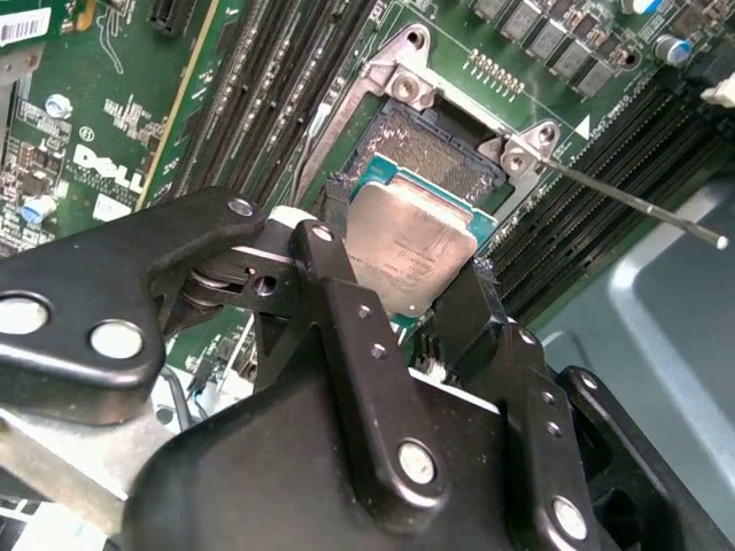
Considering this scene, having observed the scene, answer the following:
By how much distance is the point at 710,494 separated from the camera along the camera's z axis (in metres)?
0.124

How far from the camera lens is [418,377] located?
0.089 metres

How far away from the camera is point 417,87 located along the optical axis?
0.143 metres

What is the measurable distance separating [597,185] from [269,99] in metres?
0.106

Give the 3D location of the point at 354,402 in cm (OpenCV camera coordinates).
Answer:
(-0.2, 1.9, 6.7)

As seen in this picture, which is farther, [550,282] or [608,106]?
[550,282]

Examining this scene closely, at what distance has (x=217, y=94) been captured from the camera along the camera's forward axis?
0.149m

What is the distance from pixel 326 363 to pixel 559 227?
0.432 feet

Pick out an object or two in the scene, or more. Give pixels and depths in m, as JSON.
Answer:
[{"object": "cpu", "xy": [414, 246], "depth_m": 0.142}, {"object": "open socket", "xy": [448, 150], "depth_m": 0.161}]

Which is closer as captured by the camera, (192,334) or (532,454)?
(532,454)

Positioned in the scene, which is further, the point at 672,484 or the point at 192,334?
the point at 192,334

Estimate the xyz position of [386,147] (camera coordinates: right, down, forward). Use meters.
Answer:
(0.007, -0.044, 0.160)

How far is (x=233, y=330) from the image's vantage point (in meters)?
0.217

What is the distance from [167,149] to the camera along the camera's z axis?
13.5 cm

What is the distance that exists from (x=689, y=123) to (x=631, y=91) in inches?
0.94

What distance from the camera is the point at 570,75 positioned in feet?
0.462

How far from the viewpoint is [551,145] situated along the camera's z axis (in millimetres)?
159

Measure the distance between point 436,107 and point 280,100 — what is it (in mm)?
52
